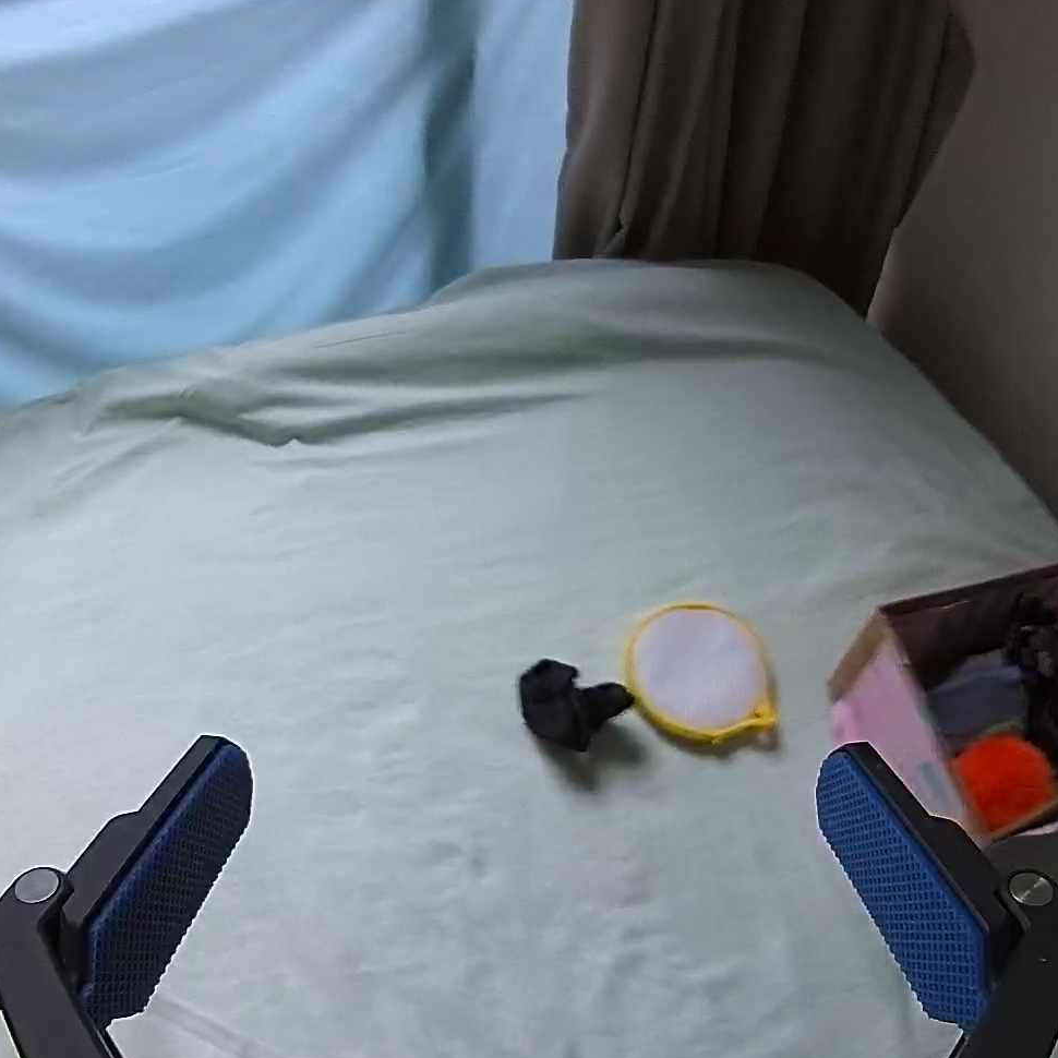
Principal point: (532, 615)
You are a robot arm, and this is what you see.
In millimetres, what is the displacement from the camera's optical center to the crumpled black sock? Use the axes x right, y down, z forward.
(23, 85, 395)
Give me the signed offset of the orange pompom from the camera along each of the axes x right, y down, z forward, in millimetres.
(279, 127, 313)
